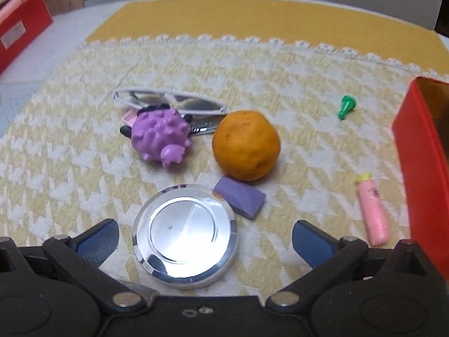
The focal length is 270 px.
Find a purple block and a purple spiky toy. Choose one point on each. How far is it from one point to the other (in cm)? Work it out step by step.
Purple block: at (241, 196), depth ≈ 20.1 cm
Purple spiky toy: at (160, 137), depth ≈ 21.6 cm
Offset in the image plane ≈ 7.9 cm
Depth offset = 21.6 − 20.1 = 1.5 cm
Distance = √(offset in the image plane² + depth offset²) = √(7.9² + 1.5²) = 8.0 cm
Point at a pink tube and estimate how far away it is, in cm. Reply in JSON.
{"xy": [372, 209], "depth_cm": 17.8}
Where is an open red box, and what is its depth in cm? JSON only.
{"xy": [429, 187], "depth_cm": 15.1}
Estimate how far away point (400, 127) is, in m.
0.212
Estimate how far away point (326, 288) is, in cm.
6.1
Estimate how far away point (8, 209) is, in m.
0.242
